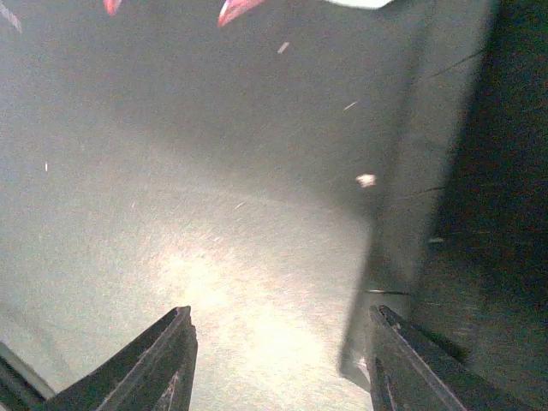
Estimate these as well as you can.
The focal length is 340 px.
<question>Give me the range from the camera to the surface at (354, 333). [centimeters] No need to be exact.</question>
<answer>16</answer>
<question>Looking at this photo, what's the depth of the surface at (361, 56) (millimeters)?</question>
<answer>157</answer>
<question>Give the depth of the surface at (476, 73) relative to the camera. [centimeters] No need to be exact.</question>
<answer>14</answer>
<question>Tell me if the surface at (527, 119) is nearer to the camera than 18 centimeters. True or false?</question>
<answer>true</answer>
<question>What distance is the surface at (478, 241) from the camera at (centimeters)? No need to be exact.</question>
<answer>14</answer>
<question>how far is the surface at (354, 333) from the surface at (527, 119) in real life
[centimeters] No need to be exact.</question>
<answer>12</answer>
